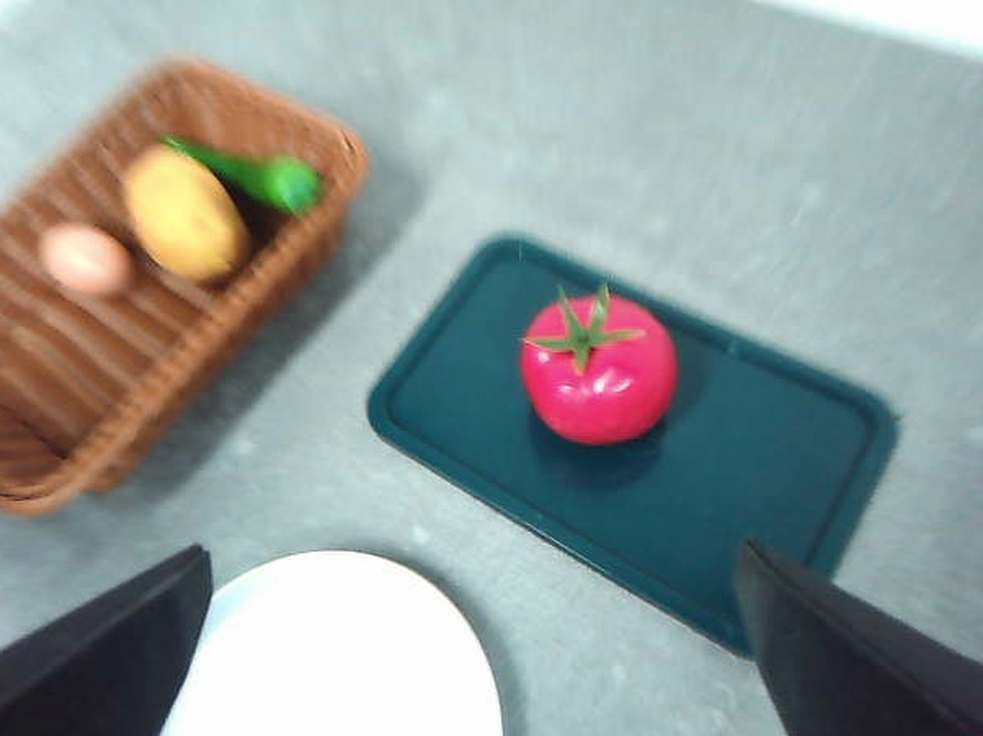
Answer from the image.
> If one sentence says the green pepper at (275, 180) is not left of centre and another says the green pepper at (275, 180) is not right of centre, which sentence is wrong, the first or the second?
the first
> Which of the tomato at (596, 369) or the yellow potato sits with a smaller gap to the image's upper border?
the yellow potato
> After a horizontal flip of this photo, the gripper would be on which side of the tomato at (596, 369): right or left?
right
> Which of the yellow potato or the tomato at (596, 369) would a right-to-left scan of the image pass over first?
the tomato
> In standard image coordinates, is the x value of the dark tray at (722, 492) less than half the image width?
no
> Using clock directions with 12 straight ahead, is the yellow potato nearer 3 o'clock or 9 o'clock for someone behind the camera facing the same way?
9 o'clock
